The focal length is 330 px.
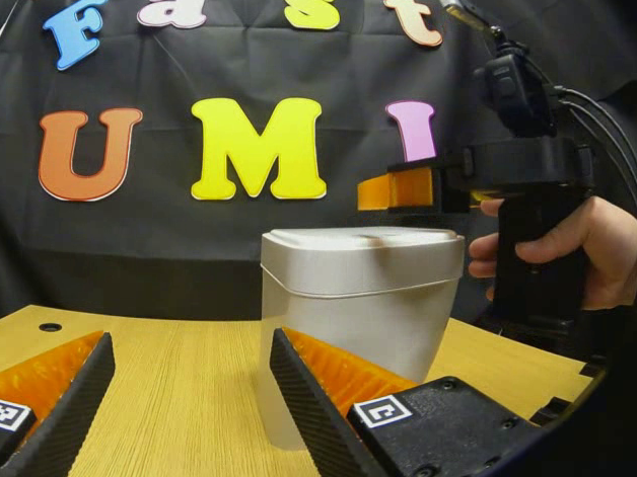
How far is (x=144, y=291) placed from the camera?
68.5 centimetres

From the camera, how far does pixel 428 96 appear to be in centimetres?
87.2

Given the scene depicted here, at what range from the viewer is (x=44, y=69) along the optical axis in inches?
21.69

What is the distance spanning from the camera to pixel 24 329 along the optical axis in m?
0.432

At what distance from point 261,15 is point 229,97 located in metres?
0.350

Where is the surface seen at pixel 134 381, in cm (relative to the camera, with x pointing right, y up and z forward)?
(-25.1, -26.2, 39.4)

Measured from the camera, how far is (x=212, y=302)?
734 mm

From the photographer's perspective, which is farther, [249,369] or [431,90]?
[431,90]

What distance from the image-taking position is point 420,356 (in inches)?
12.10

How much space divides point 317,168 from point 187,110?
37.2 cm

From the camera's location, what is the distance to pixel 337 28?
0.825m

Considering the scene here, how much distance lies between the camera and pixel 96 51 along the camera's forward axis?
23.91 inches

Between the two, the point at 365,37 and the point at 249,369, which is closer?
the point at 249,369

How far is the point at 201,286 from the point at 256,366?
0.293 m

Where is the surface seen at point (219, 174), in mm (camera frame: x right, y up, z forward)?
(-231, 173, 729)

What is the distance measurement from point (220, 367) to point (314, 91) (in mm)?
773

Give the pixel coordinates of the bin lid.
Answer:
(361, 237)
